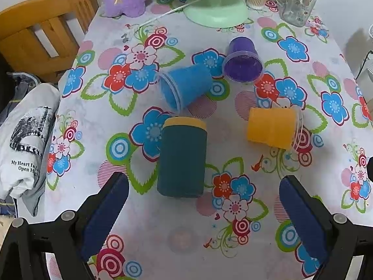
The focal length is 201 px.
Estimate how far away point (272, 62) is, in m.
0.421
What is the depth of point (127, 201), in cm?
28.4
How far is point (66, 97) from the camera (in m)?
0.361
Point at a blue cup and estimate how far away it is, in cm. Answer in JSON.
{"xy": [185, 86], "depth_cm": 31.0}
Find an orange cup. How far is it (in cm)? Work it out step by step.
Pixel: (272, 127)
Edge pixels: (274, 107), (274, 147)
Span in pixels = 147 - 107 = 40 px
True span ~ 6.2 cm
Depth = focal length * true span / span in pixels = 201 * 6.2 / 40 = 31.2 cm
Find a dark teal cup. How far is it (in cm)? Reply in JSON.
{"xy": [182, 159], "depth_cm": 26.6}
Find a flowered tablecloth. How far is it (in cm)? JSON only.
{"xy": [188, 247], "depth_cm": 25.8}
